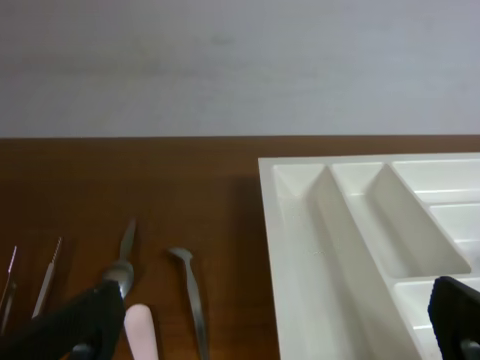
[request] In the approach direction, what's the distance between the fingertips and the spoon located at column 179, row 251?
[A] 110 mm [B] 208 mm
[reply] B
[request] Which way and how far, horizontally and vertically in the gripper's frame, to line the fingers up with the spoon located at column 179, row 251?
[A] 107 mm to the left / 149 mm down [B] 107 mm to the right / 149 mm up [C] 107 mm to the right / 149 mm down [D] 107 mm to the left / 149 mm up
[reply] A
